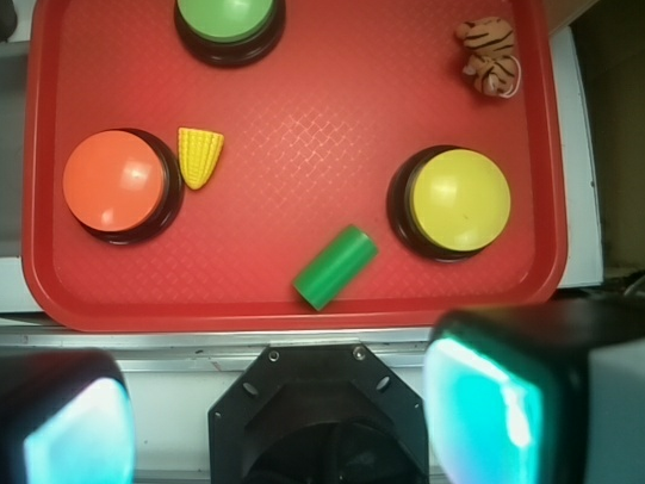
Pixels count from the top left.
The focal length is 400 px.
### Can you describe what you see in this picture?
A red tray seen from above holds three round domed buttons, a toy piece of corn, a green cylinder and a small striped toy animal, with dark gripper parts along the bottom edge.

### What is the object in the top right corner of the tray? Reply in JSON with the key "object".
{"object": "small toy animal with dark stripes"}

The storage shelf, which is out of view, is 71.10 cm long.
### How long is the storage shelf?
The storage shelf is 71.10 cm long.

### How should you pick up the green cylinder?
Close your fingers across its curved sides, lined up so that they grip it around the middle.

### depth of the yellow button at (458, 199)
10.7 inches.

